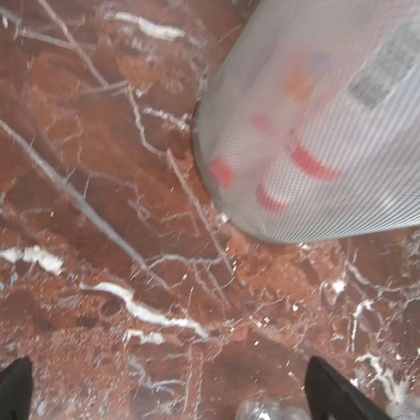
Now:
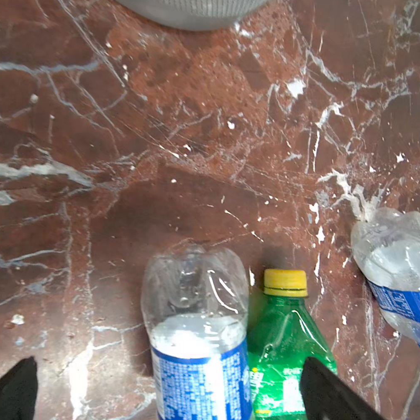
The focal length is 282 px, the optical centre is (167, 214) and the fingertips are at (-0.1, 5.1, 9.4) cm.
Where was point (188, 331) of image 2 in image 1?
out of view
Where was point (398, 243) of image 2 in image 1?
out of view
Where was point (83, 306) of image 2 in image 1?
out of view
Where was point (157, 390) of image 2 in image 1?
out of view
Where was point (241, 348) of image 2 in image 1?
out of view
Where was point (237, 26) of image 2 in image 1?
[301, 243]
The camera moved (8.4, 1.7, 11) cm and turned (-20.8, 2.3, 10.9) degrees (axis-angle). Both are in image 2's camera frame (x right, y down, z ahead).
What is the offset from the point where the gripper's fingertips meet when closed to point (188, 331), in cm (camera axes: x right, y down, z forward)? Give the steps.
In image 1: out of view, so can't triangulate
Depth by eye ≈ 14.2 cm
Right of the camera ≈ 1.0 cm
Down from the camera ≈ 5.5 cm
Offset = (right, down, depth) - fingertips = (1.0, 5.5, 14.2) - (-0.1, 5.1, 9.4) = (1.1, 0.4, 4.8) cm
If I closed now, would that point be between the fingertips? no
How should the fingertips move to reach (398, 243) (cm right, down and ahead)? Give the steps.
In image 1: out of view, so can't triangulate
Depth by eye ≈ 22.2 cm
Right of the camera ≈ 18.2 cm
Down from the camera ≈ 2.1 cm
Offset = (right, down, depth) - fingertips = (18.2, 2.1, 22.2) - (-0.1, 5.1, 9.4) = (18.3, -3.0, 12.8) cm
If I closed now, would that point be between the fingertips? no
